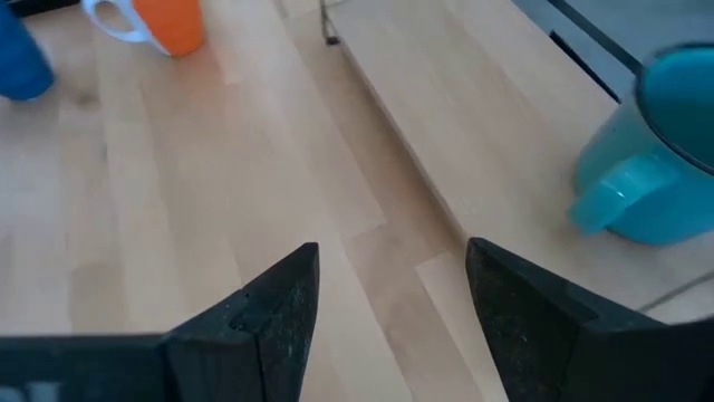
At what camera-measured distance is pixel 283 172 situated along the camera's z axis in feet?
1.196

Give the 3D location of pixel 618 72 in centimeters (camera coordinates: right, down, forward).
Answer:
(112.4, -55.8, 153.6)

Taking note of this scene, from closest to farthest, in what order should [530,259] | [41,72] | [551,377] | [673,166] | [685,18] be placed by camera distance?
[551,377], [673,166], [530,259], [41,72], [685,18]

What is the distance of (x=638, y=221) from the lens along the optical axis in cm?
24.6

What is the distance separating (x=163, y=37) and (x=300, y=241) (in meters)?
0.301

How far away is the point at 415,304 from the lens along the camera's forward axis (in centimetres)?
29.9

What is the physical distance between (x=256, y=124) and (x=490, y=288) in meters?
0.353

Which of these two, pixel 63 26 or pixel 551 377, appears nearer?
pixel 551 377

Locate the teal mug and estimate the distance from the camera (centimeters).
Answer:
[658, 151], 20.7 centimeters

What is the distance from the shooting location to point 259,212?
34.3cm

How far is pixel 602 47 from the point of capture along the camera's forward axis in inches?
63.31

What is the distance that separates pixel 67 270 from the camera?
321 millimetres

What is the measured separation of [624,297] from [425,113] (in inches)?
8.40

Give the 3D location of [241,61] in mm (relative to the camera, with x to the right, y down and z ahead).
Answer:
(-141, -172, 442)

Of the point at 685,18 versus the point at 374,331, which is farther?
the point at 685,18

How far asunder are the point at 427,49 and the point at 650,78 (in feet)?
0.674

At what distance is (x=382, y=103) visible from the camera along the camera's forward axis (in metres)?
0.352

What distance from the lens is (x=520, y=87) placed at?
1.151 ft
